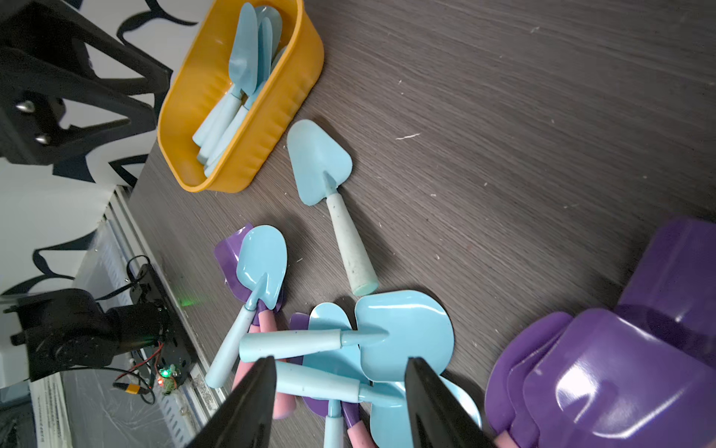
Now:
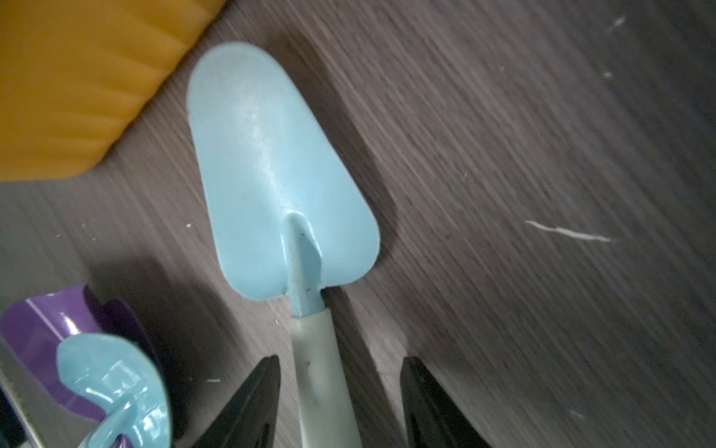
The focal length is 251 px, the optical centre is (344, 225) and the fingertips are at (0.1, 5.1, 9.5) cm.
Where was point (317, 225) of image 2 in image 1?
[332, 170]
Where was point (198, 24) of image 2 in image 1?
[287, 121]
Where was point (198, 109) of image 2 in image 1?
[291, 141]
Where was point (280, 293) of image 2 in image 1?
[321, 198]
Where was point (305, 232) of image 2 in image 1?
[328, 174]
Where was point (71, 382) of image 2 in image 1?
[239, 275]
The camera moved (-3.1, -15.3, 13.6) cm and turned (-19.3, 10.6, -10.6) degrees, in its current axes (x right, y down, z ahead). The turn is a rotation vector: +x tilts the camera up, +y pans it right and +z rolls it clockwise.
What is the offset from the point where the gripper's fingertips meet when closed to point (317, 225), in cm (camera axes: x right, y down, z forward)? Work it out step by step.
Same point in image 1: (332, 170)
Lens distortion: small
Corrected for the turn = (332, 170) rotated by (19.3, -10.6, 10.6) degrees = (300, 61)
Disparity in y = 61 - 225 = -164 px
Pixels from centre = 61 - 225 = -164 px
Depth = (focal length * move down - pixels from centre * move ahead) / disparity = (251 * (-15.3) - (-164) * 13.6) / (-164) = (-3840.3 - (-2230.4)) / (-164) = -1609.9 / (-164) = 9.8 cm
Right of the camera = (x - centre x) * depth / focal length = (317 - 344) * 9.8 / 251 = -1.1 cm
Down from the camera = (y - centre y) * depth / focal length = (225 - 225) * 9.8 / 251 = 0.0 cm
Offset = (right, down, depth) - fingertips = (-1.1, 0.0, 9.8) - (0.1, 5.1, 9.5) = (-1.2, -5.1, 0.3) cm
If I closed now, would that point be between the fingertips? no
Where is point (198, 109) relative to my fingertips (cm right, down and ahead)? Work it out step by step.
Same point in image 1: (291, 141)
Lens distortion: small, but non-square pixels can throw off triangulation
Depth by eye ~ 9.2 cm
Right of the camera ~ -5.3 cm
Down from the camera ~ -3.9 cm
Offset = (right, down, depth) - fingertips = (-5.3, -3.9, 9.2) - (0.1, 5.1, 9.5) = (-5.4, -9.0, -0.3) cm
If I closed now, would that point be between the fingertips? no
